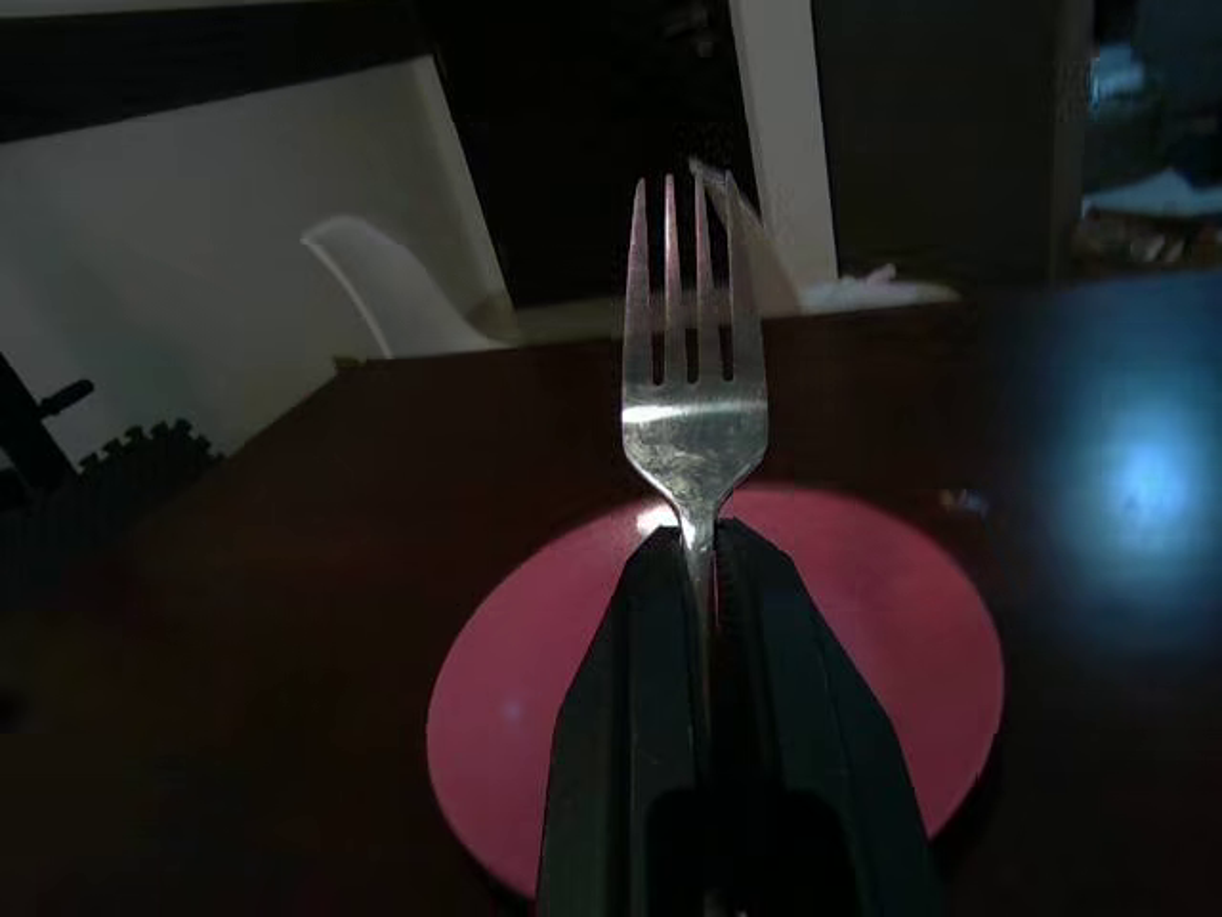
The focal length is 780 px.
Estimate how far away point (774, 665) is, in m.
0.076
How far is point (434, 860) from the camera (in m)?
0.255
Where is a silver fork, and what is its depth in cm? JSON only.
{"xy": [694, 434], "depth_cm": 11.8}
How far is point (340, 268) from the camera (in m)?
1.047
